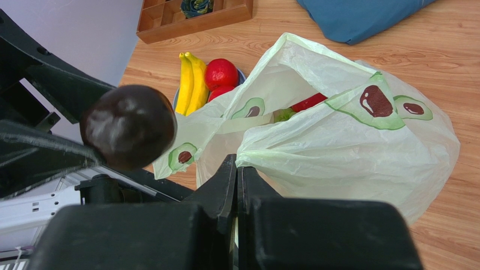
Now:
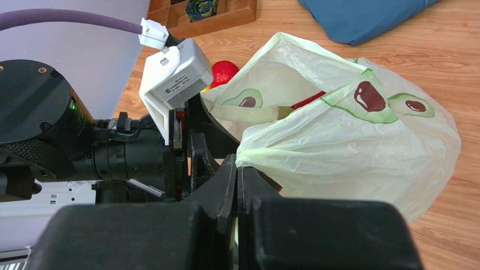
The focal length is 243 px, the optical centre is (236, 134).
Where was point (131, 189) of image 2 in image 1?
[124, 188]
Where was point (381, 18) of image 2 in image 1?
[378, 17]
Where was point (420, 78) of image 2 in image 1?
[416, 78]
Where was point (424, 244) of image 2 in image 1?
[420, 243]
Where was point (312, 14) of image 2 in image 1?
[309, 13]
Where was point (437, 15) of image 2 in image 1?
[432, 15]
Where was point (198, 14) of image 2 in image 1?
[194, 11]
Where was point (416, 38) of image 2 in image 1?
[412, 38]
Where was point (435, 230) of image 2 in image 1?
[429, 229]
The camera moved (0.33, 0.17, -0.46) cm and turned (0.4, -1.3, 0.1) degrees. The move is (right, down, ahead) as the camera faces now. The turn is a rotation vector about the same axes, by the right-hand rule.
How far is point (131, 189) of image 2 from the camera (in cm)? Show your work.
Match in image 1: (124, 188)
Lens distortion: small
Without the rotation = (124, 188) rotated by (-0.4, 1.3, -0.1) degrees = (131, 189)
Disparity in x = 131 - 131 = 0 px, too small to triangulate
Depth ≈ 57.0 cm
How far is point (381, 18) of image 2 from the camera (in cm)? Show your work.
Match in image 1: (378, 17)
Lens distortion: small
Without the rotation = (378, 17) rotated by (-0.4, 1.3, -0.1) degrees = (385, 17)
Disparity in x = 385 - 381 = 4 px, too small to triangulate
Depth ≈ 45.0 cm
